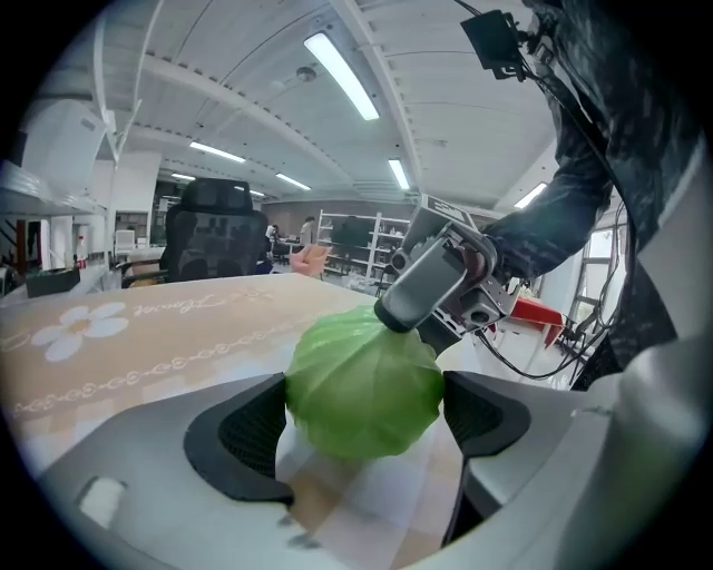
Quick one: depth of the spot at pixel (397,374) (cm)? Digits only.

8.8

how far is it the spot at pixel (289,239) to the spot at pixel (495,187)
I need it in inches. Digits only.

217.2

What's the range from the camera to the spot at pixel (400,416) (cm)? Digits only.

8.0

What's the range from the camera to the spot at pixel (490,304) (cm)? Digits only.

12.9

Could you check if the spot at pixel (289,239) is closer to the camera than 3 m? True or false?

False

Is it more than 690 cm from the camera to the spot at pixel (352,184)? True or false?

False

